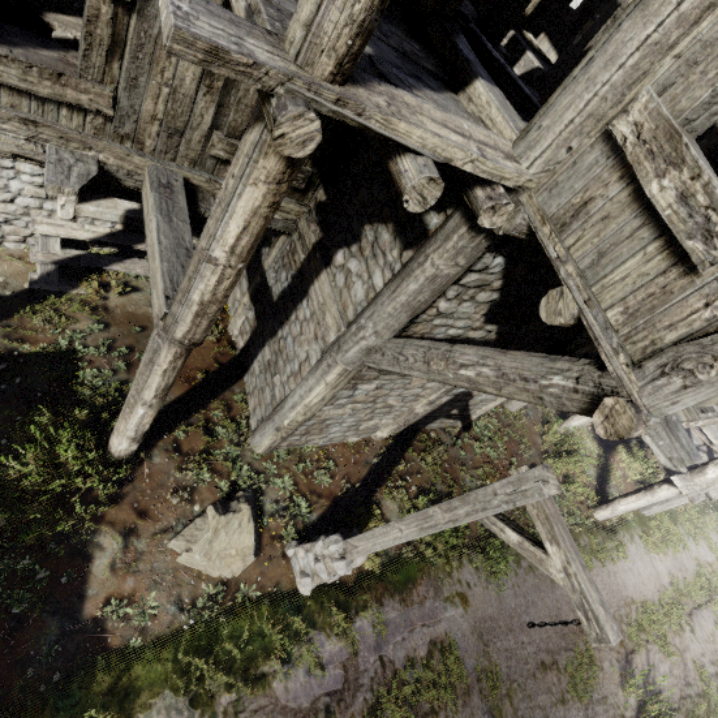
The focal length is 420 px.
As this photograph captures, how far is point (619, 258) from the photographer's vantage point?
10.4 feet

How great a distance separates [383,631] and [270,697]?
1965 millimetres

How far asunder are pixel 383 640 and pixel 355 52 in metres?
7.80

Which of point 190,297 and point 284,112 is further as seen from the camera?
point 190,297

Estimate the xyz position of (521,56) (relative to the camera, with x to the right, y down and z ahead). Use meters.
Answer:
(3.50, -6.48, 9.06)

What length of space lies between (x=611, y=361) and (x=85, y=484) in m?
7.05

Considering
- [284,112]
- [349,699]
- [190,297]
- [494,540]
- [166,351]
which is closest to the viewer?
[284,112]

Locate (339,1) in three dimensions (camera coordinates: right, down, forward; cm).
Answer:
(-10, -186, 221)

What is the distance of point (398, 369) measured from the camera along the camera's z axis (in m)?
5.02

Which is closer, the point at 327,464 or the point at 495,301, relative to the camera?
the point at 495,301

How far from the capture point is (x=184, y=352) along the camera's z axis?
4.60 meters

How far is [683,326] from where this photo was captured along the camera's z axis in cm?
282

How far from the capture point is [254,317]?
8.04 m

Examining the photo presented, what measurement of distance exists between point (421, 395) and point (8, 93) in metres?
6.76

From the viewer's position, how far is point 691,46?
9.31ft

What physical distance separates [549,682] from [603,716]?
1.46 meters

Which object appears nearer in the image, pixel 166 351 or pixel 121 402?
pixel 166 351

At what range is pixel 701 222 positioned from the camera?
2696 mm

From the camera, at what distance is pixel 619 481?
12.9m

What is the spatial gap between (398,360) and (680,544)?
43.5 ft

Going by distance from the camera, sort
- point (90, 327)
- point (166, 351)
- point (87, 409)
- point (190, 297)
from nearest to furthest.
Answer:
point (190, 297) → point (166, 351) → point (87, 409) → point (90, 327)

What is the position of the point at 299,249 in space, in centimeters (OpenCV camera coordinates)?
(-95, -173, 664)

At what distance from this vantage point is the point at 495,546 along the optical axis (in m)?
9.17
